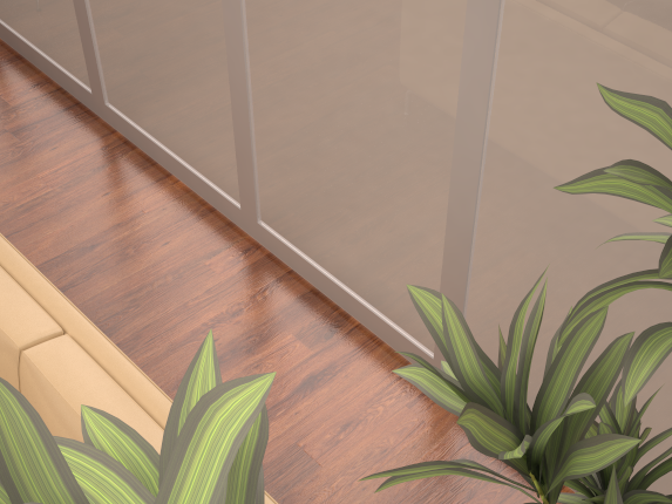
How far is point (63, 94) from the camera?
4733 millimetres

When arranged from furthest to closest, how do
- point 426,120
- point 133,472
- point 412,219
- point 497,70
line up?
point 412,219 → point 426,120 → point 497,70 → point 133,472

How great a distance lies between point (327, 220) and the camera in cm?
352

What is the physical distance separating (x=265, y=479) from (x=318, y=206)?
931 millimetres

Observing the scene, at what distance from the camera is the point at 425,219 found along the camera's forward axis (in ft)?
10.1

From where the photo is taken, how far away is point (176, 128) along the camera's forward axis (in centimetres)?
407

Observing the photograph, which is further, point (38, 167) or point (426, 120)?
point (38, 167)

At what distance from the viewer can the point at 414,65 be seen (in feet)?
9.13

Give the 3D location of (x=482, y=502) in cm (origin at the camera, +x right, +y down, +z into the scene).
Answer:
(45, 77, 314)

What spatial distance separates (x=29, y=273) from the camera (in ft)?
8.98

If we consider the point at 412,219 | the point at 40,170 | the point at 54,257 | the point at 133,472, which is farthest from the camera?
the point at 40,170

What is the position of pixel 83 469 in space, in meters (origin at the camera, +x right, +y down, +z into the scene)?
(-0.27, 0.23, 1.10)

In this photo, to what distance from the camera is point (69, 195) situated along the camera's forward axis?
13.8 feet

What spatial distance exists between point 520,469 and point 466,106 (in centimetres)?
118

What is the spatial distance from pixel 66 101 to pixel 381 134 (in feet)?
7.02

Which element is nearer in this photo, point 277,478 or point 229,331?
point 277,478

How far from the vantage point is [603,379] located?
6.00 ft

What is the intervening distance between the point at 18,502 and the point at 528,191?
6.43ft

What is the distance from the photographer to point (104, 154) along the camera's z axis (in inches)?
174

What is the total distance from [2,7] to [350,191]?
236 cm

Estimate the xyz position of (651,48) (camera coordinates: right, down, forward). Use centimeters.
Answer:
(66, -43, 216)

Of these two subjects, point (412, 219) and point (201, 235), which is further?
point (201, 235)

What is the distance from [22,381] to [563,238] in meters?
1.39
